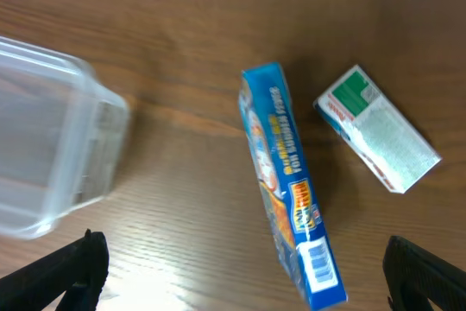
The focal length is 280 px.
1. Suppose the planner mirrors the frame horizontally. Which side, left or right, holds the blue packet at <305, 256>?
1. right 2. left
2.
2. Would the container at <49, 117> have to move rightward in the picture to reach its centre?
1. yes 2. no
1.
